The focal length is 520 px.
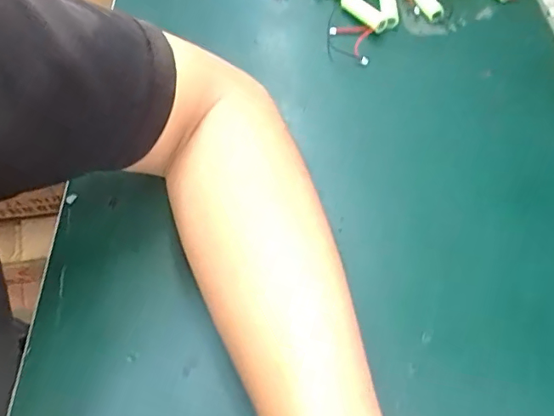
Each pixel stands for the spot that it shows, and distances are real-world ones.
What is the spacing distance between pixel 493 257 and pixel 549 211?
0.182 ft

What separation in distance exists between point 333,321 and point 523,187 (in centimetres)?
20.7

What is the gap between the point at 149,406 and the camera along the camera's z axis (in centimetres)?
29.3

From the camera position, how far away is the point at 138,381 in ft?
0.98

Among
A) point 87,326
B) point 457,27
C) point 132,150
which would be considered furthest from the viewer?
point 457,27

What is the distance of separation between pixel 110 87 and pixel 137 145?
0.115ft

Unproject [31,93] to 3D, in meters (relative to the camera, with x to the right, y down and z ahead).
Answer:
(-0.115, -0.054, 0.231)

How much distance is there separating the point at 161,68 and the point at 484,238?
25.2 centimetres

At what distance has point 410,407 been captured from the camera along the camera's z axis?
0.29 meters

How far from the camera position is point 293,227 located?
28.7 centimetres

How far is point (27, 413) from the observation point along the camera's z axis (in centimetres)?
28.7

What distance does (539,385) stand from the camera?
313 millimetres

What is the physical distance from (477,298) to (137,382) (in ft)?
0.72

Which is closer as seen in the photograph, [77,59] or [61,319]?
[77,59]

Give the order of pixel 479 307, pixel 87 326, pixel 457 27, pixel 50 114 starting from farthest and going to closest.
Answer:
1. pixel 457 27
2. pixel 479 307
3. pixel 87 326
4. pixel 50 114

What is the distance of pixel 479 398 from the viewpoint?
30.6 centimetres

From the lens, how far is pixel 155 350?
30.5cm

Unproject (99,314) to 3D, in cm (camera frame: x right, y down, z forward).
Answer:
(-10.9, 6.4, 31.7)

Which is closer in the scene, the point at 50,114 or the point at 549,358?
the point at 50,114

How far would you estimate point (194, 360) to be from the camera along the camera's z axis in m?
0.30

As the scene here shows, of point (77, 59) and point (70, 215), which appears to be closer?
point (77, 59)

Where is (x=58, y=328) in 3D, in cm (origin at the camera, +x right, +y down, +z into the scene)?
(-13.2, 7.2, 31.2)

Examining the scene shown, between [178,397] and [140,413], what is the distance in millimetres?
22
